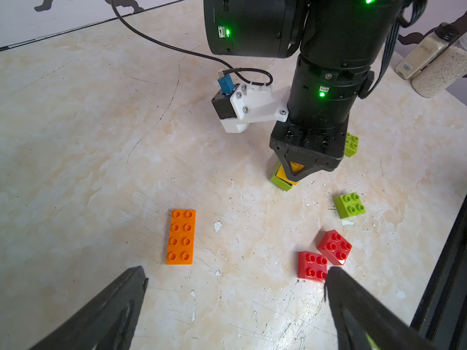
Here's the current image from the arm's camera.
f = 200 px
Which side of the lime-green brick @ x=349, y=205, right or left in the camera view, faces away from the orange brick @ x=183, y=217?
Answer:
right
The lime-green brick @ x=349, y=205 is not as close as the orange brick @ x=183, y=217 to which side edge of the photo, left or right?
Answer:
left
